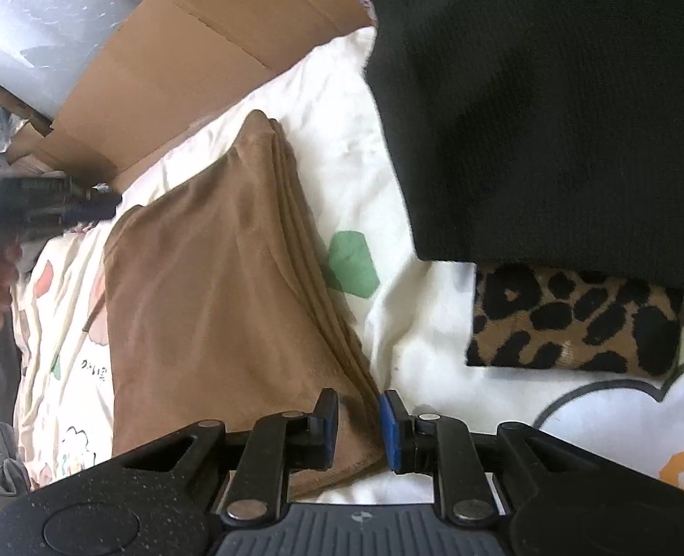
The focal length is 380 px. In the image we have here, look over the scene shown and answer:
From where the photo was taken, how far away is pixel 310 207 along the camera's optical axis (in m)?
0.274

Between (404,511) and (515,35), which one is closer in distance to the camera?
(404,511)

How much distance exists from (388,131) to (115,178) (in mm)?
819

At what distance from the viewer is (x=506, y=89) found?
0.116 meters

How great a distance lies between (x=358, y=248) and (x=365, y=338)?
0.192 ft

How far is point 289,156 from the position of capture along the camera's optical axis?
0.308 m

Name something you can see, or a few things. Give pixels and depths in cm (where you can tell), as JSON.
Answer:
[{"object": "flattened brown cardboard sheet", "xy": [172, 49], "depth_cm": 42.0}, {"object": "white printed bedsheet", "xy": [410, 319], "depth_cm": 18.9}, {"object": "folded leopard-print cloth", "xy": [575, 324], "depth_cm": 12.8}, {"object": "large black knitted garment", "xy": [575, 112], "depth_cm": 10.4}, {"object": "folded tan-brown soft garment", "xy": [213, 293]}]

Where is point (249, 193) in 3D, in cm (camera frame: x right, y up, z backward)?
(-6.7, 6.1, -27.2)

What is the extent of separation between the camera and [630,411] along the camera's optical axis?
0.112 meters

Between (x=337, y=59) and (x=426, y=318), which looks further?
(x=337, y=59)

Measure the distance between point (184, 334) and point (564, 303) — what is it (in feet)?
0.807

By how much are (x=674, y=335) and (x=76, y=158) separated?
961 millimetres

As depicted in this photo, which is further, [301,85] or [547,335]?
[301,85]

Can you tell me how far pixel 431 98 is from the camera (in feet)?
0.426

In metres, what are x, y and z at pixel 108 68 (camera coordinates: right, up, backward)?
(-0.365, 0.332, -0.459)

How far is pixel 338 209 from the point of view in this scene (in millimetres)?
256

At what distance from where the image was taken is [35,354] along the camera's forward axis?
1.862ft

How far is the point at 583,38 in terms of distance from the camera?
0.298 feet
